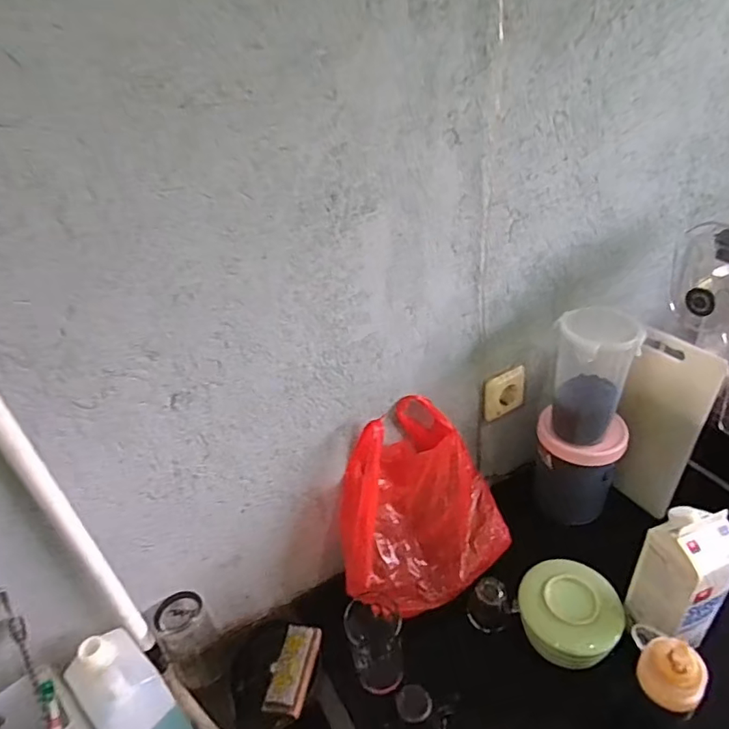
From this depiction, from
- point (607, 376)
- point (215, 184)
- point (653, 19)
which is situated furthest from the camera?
point (607, 376)

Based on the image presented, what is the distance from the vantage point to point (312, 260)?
0.538 meters

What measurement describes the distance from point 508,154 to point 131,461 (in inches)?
21.69

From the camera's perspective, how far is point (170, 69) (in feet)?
1.310

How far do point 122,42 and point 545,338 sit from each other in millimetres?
668

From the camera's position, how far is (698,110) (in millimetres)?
756

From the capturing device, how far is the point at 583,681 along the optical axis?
0.681 m

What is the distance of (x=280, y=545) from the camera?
730mm

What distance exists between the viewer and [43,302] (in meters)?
0.433

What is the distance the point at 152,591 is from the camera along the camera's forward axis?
650 millimetres

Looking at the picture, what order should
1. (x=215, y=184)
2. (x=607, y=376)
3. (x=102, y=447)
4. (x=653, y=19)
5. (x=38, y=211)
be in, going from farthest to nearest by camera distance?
1. (x=607, y=376)
2. (x=653, y=19)
3. (x=102, y=447)
4. (x=215, y=184)
5. (x=38, y=211)

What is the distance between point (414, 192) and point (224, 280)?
22.8 centimetres

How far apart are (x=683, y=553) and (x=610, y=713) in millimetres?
245

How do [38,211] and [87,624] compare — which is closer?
[38,211]

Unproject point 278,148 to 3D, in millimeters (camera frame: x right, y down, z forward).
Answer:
(-78, -197, 466)

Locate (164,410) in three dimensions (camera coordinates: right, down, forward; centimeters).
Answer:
(-20.9, 4.8, 53.7)

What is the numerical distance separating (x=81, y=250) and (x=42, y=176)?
61 millimetres

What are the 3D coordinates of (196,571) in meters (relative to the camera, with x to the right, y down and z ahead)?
(-0.222, 0.273, 0.676)

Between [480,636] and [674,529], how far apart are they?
319 mm

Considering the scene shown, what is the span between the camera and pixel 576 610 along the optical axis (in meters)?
0.676

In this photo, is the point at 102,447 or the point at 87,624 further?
the point at 87,624

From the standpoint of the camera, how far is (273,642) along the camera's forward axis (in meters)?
0.741

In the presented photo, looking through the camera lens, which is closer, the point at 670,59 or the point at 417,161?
the point at 417,161
